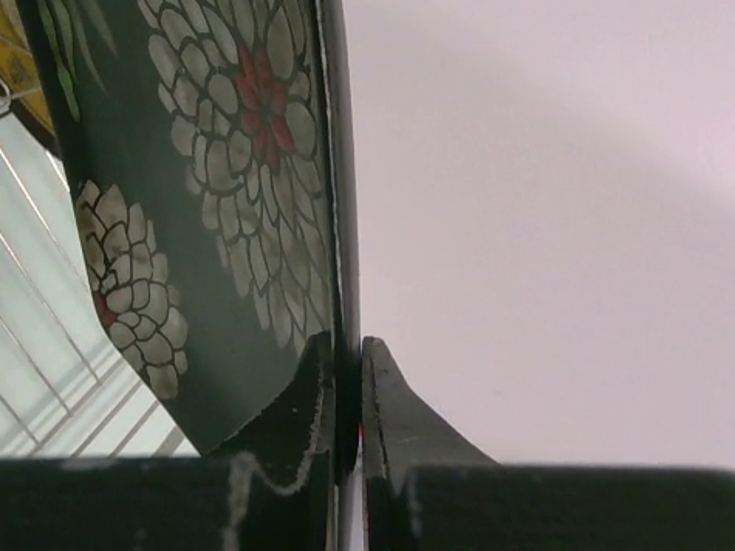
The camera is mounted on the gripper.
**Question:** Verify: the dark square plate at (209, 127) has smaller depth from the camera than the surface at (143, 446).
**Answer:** Yes

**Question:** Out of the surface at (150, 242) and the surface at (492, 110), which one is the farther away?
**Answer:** surface at (492, 110)

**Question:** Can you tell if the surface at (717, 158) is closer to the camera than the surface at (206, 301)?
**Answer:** No

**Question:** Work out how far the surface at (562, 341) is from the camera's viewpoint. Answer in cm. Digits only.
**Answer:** 62.5

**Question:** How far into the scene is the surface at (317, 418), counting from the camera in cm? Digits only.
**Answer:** 8.8

